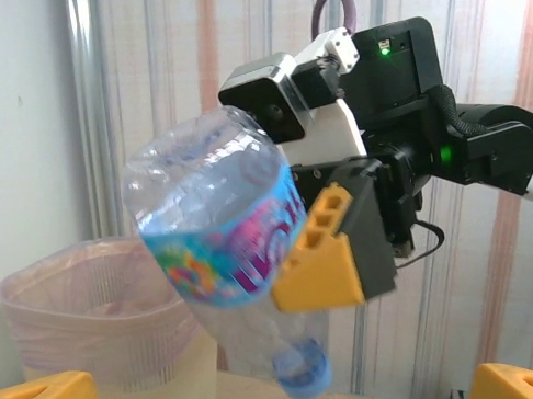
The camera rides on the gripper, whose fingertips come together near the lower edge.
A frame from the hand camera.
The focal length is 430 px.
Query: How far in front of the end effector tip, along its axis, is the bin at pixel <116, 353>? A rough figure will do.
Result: 300mm
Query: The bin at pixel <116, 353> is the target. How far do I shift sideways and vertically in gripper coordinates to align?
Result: 183mm left, 265mm down
